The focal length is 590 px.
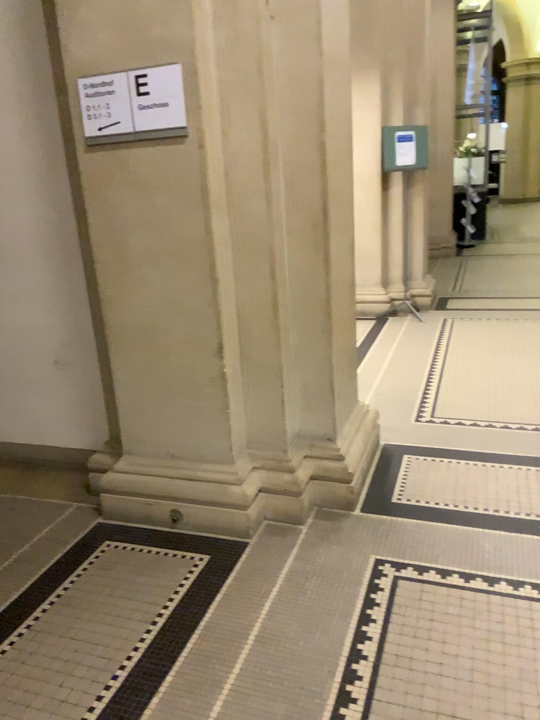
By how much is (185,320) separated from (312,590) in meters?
1.12

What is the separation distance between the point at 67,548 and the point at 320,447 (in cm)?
116

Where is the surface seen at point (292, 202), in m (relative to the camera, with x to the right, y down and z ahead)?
(0.09, -0.59, 2.35)

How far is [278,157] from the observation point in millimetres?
2293

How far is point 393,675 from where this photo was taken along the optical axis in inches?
68.3

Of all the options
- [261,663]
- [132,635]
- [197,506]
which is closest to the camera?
[261,663]

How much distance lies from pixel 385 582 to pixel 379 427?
1341mm

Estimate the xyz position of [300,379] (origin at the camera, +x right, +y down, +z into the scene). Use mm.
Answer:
(140, 121, 2594)

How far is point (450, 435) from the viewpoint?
10.7ft

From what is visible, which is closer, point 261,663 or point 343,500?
point 261,663

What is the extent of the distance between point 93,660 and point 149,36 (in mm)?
2098

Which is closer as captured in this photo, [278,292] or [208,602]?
[208,602]

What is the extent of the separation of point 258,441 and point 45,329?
4.23ft

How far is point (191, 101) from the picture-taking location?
2104 mm

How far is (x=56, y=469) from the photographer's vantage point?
3152 millimetres

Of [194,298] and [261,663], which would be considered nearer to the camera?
[261,663]

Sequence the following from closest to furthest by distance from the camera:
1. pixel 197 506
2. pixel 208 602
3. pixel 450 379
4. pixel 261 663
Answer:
1. pixel 261 663
2. pixel 208 602
3. pixel 197 506
4. pixel 450 379

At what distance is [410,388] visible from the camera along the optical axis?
157 inches

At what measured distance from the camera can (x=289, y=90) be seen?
2.25 meters

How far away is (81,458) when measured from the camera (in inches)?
123

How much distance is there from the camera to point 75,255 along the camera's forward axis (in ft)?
9.24

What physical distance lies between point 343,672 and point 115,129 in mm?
1996

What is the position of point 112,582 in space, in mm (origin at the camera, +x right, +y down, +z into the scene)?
(-583, 859, 2217)
